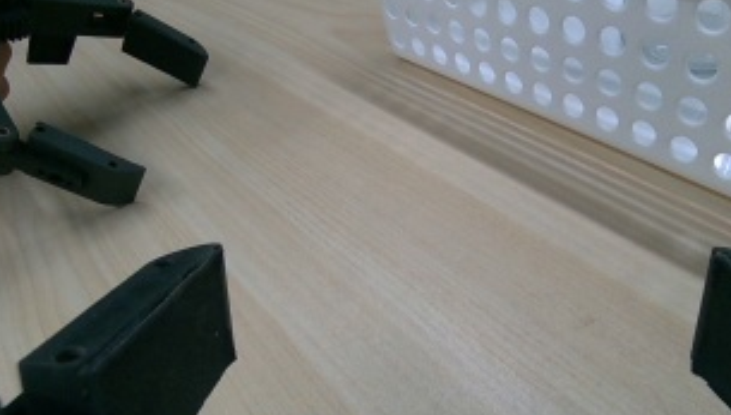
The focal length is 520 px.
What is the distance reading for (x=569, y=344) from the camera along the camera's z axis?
0.464ft

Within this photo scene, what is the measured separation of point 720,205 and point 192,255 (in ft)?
0.53

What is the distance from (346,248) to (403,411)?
65 mm

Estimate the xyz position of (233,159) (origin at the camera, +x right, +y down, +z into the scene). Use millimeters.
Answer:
(-59, -21, 242)

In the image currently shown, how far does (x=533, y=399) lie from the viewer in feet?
0.44

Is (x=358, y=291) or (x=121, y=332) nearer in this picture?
(x=121, y=332)

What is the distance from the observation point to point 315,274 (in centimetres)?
18.2

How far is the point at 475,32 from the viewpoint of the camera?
204 millimetres

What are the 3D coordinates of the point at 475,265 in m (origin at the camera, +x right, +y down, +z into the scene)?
(0.036, 0.019, 0.168)

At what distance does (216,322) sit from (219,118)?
0.645ft

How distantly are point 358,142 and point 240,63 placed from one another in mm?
117

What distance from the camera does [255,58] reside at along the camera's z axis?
1.014 feet

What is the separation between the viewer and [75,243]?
0.735 ft

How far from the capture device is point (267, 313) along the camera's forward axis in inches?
6.90

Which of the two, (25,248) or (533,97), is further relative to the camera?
(25,248)

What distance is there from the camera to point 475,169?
20.0cm

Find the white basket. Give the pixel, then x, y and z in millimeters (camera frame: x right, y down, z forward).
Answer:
(672,75), at (90, -39, 146)

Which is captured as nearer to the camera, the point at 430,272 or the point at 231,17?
the point at 430,272
